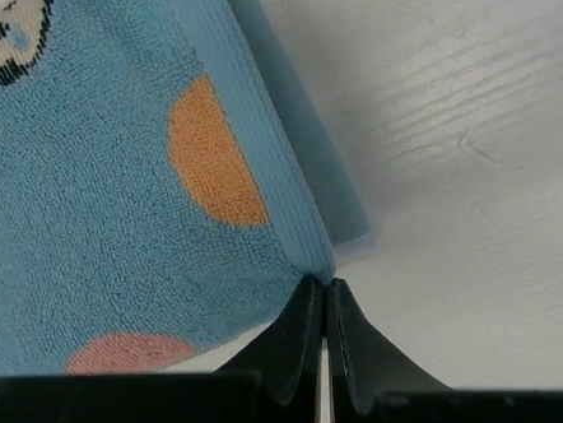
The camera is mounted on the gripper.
Question: How far apart, point to point, are the point at column 526, row 82 and the point at column 240, row 47 in centimetres? Roughly is fine.
Answer: 9

Question: How far are the point at column 544, row 280 and the point at column 404, row 261 from each other in centimetres? Roughly is fine.
Answer: 5

Question: How far from the point at column 12, row 59 is the point at column 222, row 224 in centimetres? Roughly is fine.
Answer: 8

Question: i need the depth for the point at column 526, row 82
(Unit: centimetres) Roughly is fine.
Answer: 15

Question: Given 6.3 cm, is the point at column 485, row 70 nearer the camera than that?
Answer: no

Question: Report the depth value at the point at column 404, row 261. (Unit: centimetres) Roughly is fine.
Answer: 18

Question: Which one is more in the foreground, the point at column 544, row 280 or the point at column 240, row 47?
Answer: point at column 240, row 47

